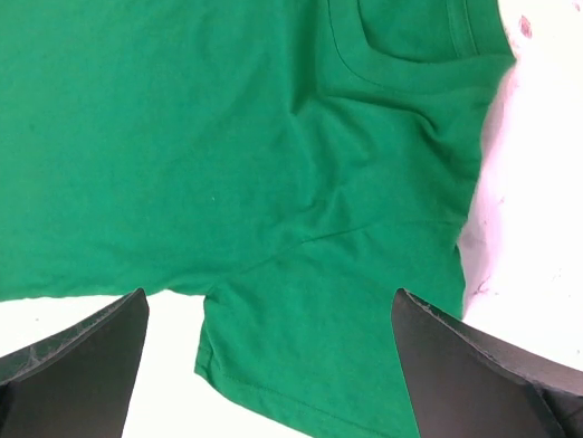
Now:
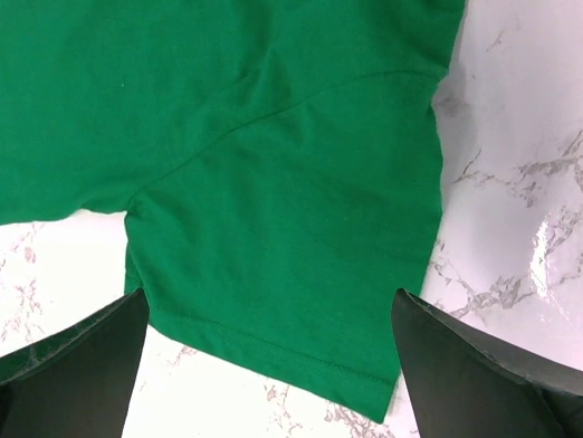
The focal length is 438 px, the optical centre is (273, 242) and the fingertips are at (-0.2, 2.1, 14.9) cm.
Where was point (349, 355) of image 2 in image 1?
[386, 423]
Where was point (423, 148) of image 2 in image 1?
[450, 272]
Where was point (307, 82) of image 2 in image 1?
[364, 216]
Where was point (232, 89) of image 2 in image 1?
[306, 214]
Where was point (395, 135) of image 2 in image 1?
[430, 262]
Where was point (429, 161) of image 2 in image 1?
[454, 281]
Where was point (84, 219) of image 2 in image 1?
[168, 298]
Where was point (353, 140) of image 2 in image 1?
[397, 261]
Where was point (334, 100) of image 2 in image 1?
[384, 231]
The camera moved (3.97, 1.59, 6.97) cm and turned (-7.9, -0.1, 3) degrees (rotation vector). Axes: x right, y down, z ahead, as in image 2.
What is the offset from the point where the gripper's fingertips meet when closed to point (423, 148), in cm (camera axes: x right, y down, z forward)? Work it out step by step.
Same point in image 1: (450, 272)
Lens distortion: small
Corrected for the turn = (450, 272) rotated by (7.9, 0.1, -3) degrees = (451, 202)
Disparity in y = 202 - 148 = 54 px
Pixels from centre = 202 - 242 = -40 px
Depth = (focal length * move down - pixels from centre * move ahead) / disparity = (438 * 1.59 - (-40) * 6.97) / 54 = (696.42 - (-278.8)) / 54 = 975.22 / 54 = 18.1 cm
Right of the camera = (x - centre x) * depth / focal length = (423 - 273) * 18.1 / 438 = 6.2 cm
Down from the camera = (y - centre y) * depth / focal length = (148 - 242) * 18.1 / 438 = -3.9 cm
From the fingertips = (right, down, depth) - fingertips = (6.2, -3.9, 18.1) - (-0.2, 2.1, 14.9) = (6.4, -6.0, 3.2) cm
Would the fingertips close on that exact spot? no
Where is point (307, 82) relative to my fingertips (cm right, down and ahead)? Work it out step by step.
Same point in image 1: (364, 216)
Lens distortion: small
Corrected for the turn = (364, 216) rotated by (7.9, 0.1, -3) degrees = (363, 150)
Disparity in y = 150 - 82 = 68 px
Pixels from centre = 150 - 242 = -92 px
Depth = (focal length * move down - pixels from centre * move ahead) / disparity = (438 * 1.59 - (-92) * 6.97) / 68 = (696.42 - (-641.24)) / 68 = 1337.66 / 68 = 19.7 cm
Right of the camera = (x - centre x) * depth / focal length = (307 - 273) * 19.7 / 438 = 1.5 cm
Down from the camera = (y - centre y) * depth / focal length = (82 - 242) * 19.7 / 438 = -7.2 cm
From the fingertips = (right, down, depth) - fingertips = (1.5, -7.2, 19.7) - (-0.2, 2.1, 14.9) = (1.7, -9.3, 4.8) cm
Would the fingertips close on that exact spot? no
